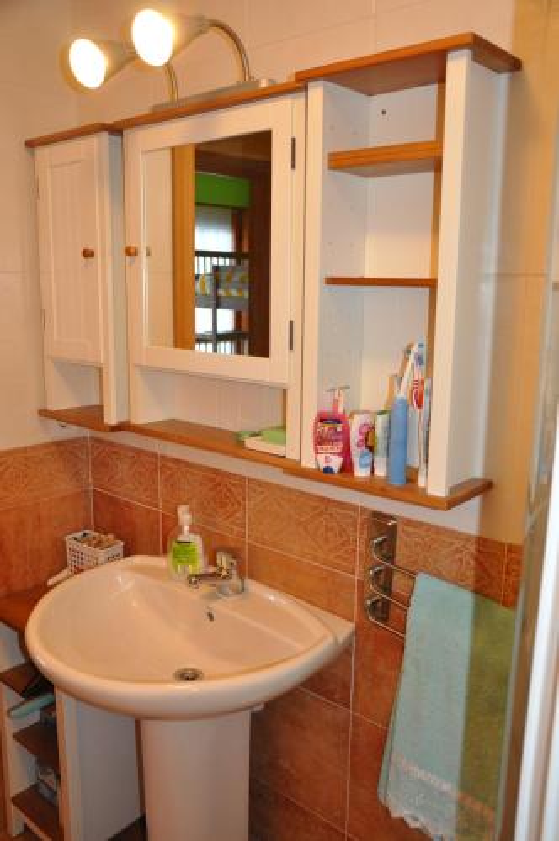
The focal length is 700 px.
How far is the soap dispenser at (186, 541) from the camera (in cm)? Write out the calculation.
Edge pixels: (179, 504), (186, 578)
Physical size across the line of sight ≈ 18.5 cm
Size in the image = √((186 − 179)² + (578 − 504)²) = 74 px
Depth = focal length × physical size / size in the image = 700 × 18.5 / 74 = 175.0 cm
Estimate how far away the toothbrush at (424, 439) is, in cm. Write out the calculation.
Edge pixels: (426, 378), (421, 488)
Physical size across the line of sight ≈ 19.4 cm
Size in the image = √((426 − 421)² + (488 − 378)²) = 110 px
Depth = focal length × physical size / size in the image = 700 × 19.4 / 110 = 123.5 cm
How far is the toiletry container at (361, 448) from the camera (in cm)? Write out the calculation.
Edge pixels: (361, 411), (361, 477)
Physical size across the line of sight ≈ 12.6 cm
Size in the image = 477 − 411 = 66 px
Depth = focal length × physical size / size in the image = 700 × 12.6 / 66 = 133.6 cm
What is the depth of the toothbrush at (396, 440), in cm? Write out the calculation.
Edge pixels: (399, 395), (396, 486)
Physical size across the line of sight ≈ 16.5 cm
Size in the image = √((399 − 396)² + (486 − 395)²) = 91 px
Depth = focal length × physical size / size in the image = 700 × 16.5 / 91 = 126.9 cm
